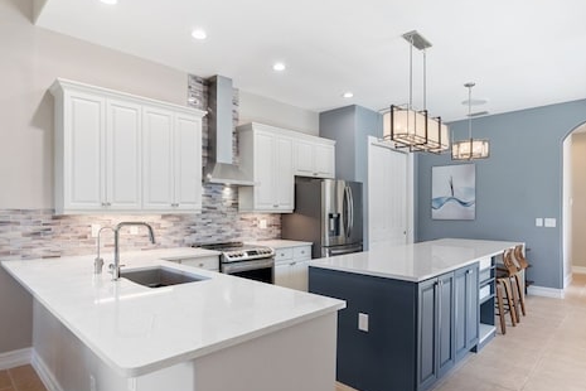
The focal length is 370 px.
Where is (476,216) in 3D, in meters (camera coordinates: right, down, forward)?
(3.19, 0.38, 6.45)

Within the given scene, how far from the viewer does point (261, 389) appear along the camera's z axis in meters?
1.43

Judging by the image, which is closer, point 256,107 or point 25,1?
point 25,1

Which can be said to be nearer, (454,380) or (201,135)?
(454,380)

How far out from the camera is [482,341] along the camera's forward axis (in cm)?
354

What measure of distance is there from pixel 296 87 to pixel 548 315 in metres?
4.29

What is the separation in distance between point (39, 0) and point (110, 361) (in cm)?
328

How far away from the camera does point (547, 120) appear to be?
18.8 ft

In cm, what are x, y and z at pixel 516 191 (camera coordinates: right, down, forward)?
(359, -6, 603)

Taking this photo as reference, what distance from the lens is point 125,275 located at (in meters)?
2.68

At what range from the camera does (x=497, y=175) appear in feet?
20.4

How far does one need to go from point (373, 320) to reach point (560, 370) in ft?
5.99

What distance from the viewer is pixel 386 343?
8.20 ft

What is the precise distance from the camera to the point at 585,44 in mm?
3667

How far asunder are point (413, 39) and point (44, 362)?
4.16 m

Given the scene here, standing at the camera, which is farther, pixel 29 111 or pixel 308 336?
pixel 29 111

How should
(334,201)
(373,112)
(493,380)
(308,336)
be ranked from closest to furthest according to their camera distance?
(308,336)
(493,380)
(334,201)
(373,112)

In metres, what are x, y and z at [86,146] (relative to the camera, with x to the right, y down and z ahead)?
(-1.82, -0.42, 3.19)

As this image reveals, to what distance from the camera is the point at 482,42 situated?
357cm

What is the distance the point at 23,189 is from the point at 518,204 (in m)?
6.62

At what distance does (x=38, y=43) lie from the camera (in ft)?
10.6

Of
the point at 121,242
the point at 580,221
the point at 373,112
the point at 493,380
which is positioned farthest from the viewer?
the point at 580,221

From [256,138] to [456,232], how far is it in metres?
4.24
